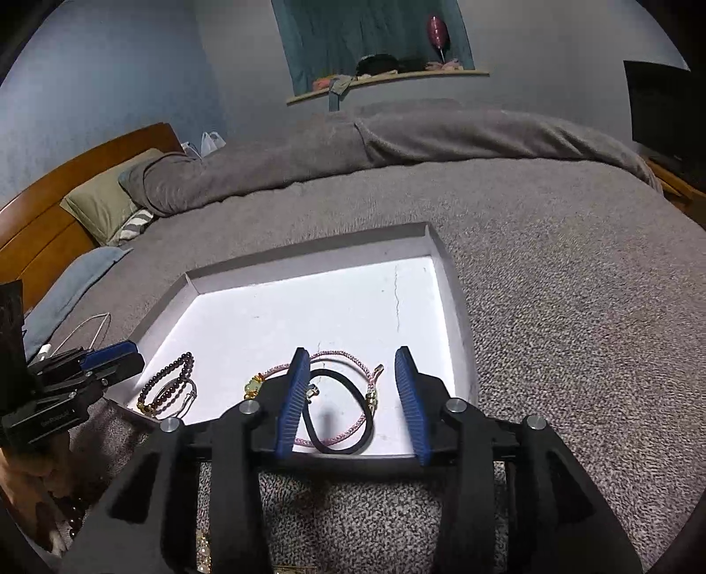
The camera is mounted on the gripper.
Operator: Can you tell me whether point column 544, row 111 or point column 379, row 483 is closer to the camera?
Robot: Point column 379, row 483.
Operator: How much farther than point column 275, row 345 is point column 367, row 175 from the camera in centimeters?
Robot: 33.5 cm.
Operator: Where along the depth axis is point column 465, row 325, counting from the camera in centimeters?
Robot: 13.2 cm.
Operator: Which of point column 354, row 124 and point column 545, row 345 is at the front, depth-wise?
Robot: Point column 545, row 345.
